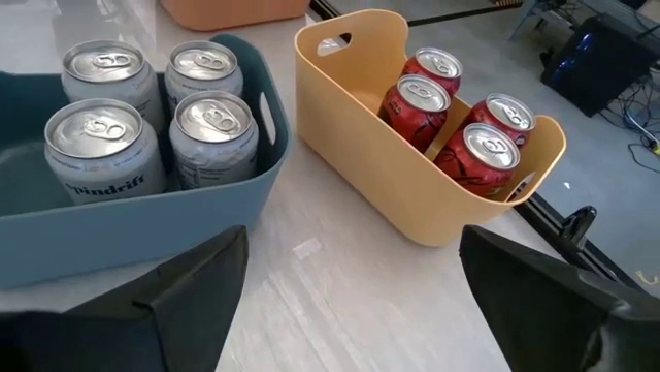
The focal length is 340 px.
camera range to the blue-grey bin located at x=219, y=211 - 236 millimeters
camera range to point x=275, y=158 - 273 millimeters
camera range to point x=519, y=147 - 333 millimeters
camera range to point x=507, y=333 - 88 millimeters
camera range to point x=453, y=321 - 329 millimeters
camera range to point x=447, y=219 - 312 millimeters
